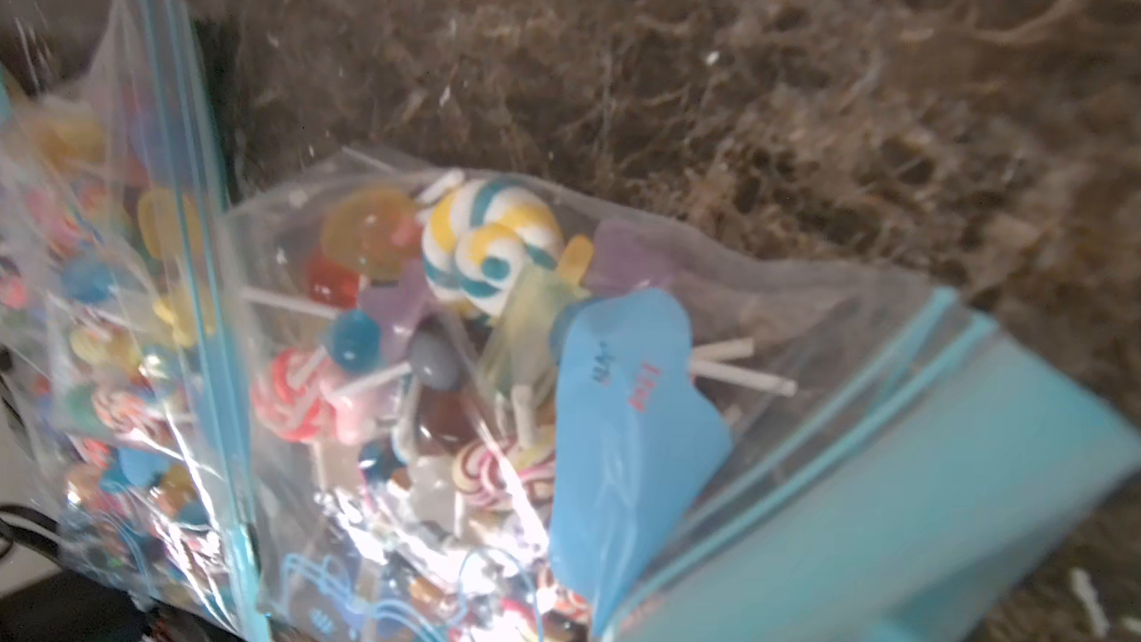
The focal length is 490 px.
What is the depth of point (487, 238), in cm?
9.1
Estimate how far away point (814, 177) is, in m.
0.08
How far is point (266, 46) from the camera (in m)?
0.14
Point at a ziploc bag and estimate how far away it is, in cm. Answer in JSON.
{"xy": [109, 169], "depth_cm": 16.7}
